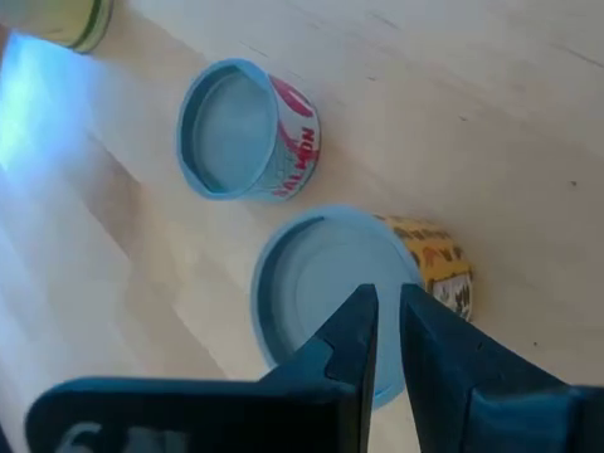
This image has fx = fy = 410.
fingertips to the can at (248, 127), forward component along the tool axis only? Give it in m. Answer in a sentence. For the fingertips to be even with the can at (248, 127), the arm must advance 0.097 meters.
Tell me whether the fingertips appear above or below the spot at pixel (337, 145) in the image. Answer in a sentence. In the image, the fingertips are below the spot at pixel (337, 145).
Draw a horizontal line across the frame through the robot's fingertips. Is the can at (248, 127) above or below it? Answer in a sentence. The can at (248, 127) appears above the robot's fingertips in the frame.
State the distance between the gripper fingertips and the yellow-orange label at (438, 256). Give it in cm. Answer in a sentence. The Euclidean distance from the gripper fingertips to the yellow-orange label at (438, 256) is 3.7 centimeters.
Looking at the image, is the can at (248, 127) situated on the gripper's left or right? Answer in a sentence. Aligning the TCP with the can at (248, 127) requires a shift to the left.
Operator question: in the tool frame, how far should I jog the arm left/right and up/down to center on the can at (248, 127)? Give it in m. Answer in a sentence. In the gripper's own frame, pointing the fingers straight at the can at (248, 127) calls for a shift of 0.057 meters to the left and 0.036 meters up.
